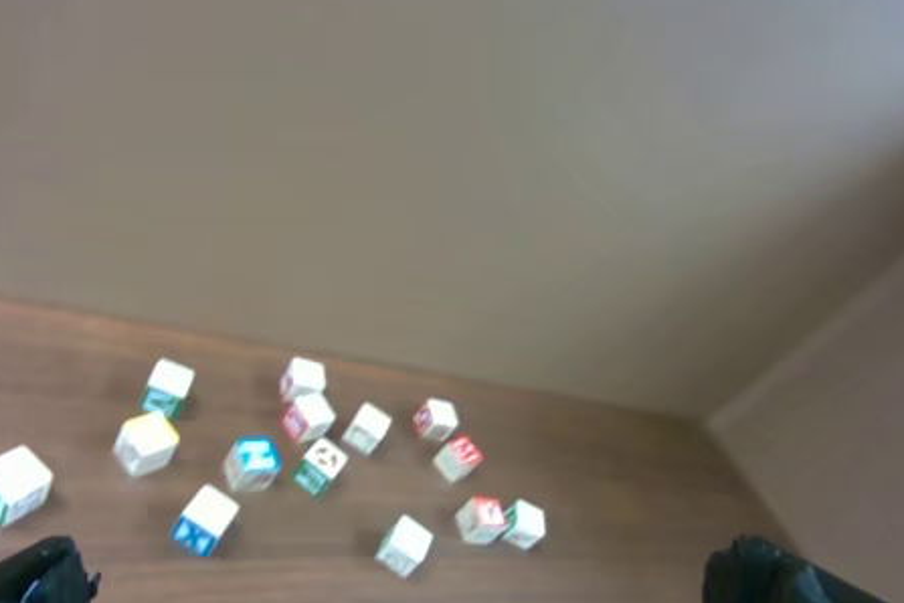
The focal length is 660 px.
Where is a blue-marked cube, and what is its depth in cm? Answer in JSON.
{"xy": [251, 468], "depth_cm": 50.0}
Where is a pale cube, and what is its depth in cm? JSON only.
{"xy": [13, 478], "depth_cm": 39.9}
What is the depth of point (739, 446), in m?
1.047
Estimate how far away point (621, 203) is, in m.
0.662
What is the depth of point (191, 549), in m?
0.457
